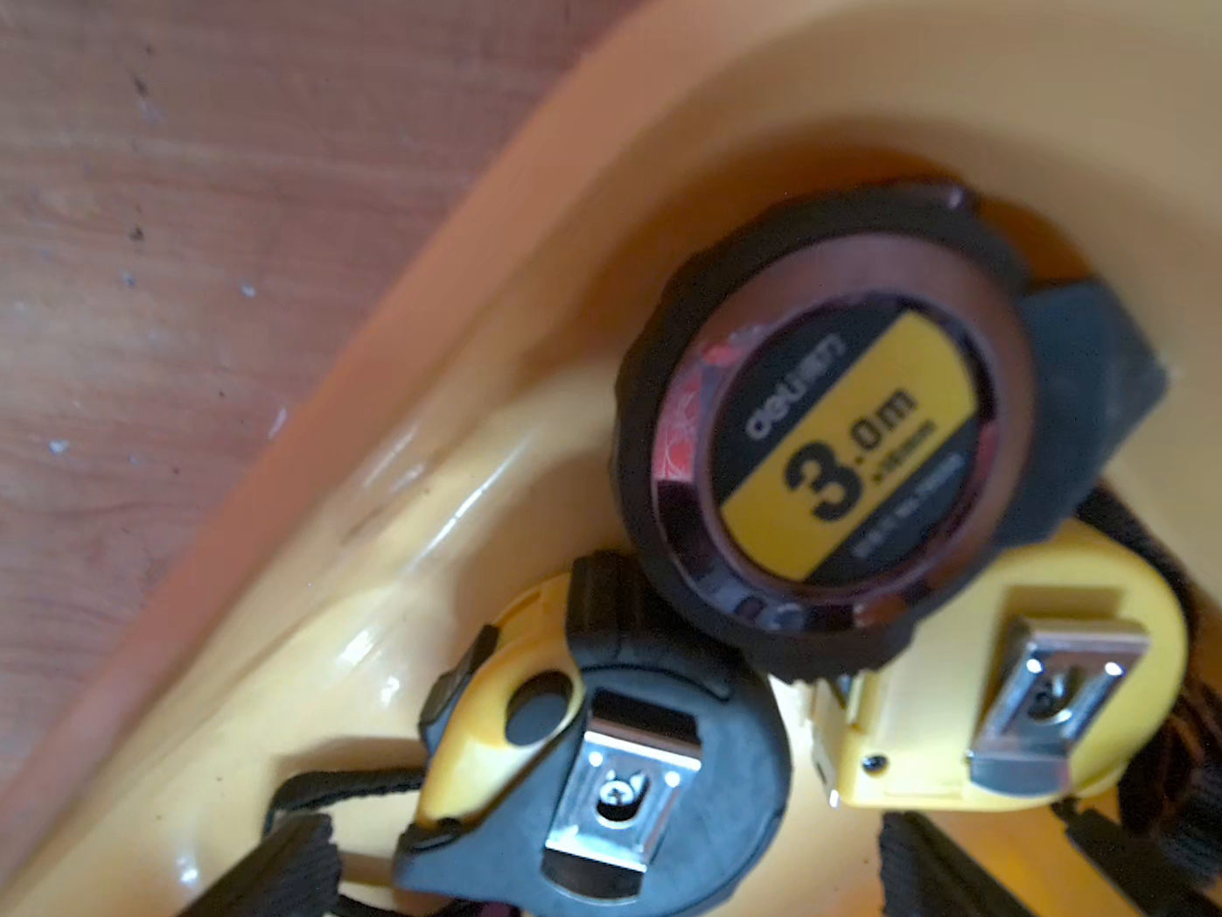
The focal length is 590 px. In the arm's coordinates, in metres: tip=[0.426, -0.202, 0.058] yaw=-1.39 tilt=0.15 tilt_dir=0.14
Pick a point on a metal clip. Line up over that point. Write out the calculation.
Metal clip: at (593, 771)
Where the gripper would land: (592, 837)
Error right in the image ~ 0.000 m
Error up in the image ~ 0.013 m
Image right, in the arm's axes = (cos(yaw), sin(yaw)) = (cos(-1.39), sin(-1.39)) = (0.180, -0.984)
Image up, in the arm's axes = (-sin(yaw), cos(yaw)) = (0.984, 0.180)
Move = error right * image right + error up * image up = 0.000 * (0.180, -0.984) + 0.013 * (0.984, 0.180) = (0.013, 0.002) m
Target = tip + move = (0.426, -0.202) + (0.013, 0.002) = (0.439, -0.200) m
Distance to move = sqrt(0.013**2 + 0.002**2) = 0.013 m
Lined up before moving (within 0.02 m)? 0.013 < 0.02, so yes
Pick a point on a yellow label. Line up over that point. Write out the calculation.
Yellow label: at (838, 434)
Where the gripper would land: (592, 837)
Error right in the image ~ 0.031 m
Error up in the image ~ 0.063 m
Image right, in the arm's axes = (cos(yaw), sin(yaw)) = (cos(-1.39), sin(-1.39)) = (0.180, -0.984)
Image up, in the arm's axes = (-sin(yaw), cos(yaw)) = (0.984, 0.180)
Move = error right * image right + error up * image up = 0.031 * (0.180, -0.984) + 0.063 * (0.984, 0.180) = (0.068, -0.019) m
Target = tip + move = (0.426, -0.202) + (0.068, -0.019) = (0.494, -0.221) m
Distance to move = sqrt(0.068**2 + (-0.019)**2) = 0.071 m
Lined up before moving (within 0.02 m)? 0.071 >= 0.02, so no
